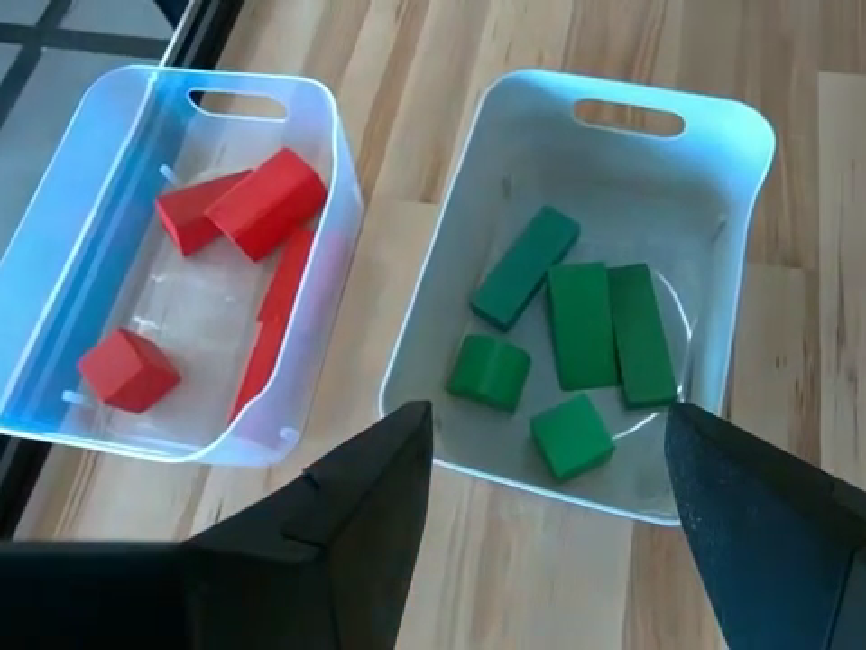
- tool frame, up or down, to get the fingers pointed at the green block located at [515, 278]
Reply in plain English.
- In the gripper frame, pointing straight at the green block located at [515, 278] requires the gripper to move down.
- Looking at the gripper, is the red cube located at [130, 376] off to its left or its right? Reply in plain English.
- The answer is left.
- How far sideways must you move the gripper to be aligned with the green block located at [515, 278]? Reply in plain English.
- 0.6 centimetres left to line up with the green block located at [515, 278].
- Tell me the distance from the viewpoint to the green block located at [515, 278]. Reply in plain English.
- 32.0 centimetres.
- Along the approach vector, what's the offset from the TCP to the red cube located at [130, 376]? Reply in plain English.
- Roughly 17.3 centimetres ahead of the tips.
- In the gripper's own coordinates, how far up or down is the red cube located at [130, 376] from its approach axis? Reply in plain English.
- The TCP, moving up or down in gripper coordinates to center on the red cube located at [130, 376], needs to go 6.8 centimetres down.
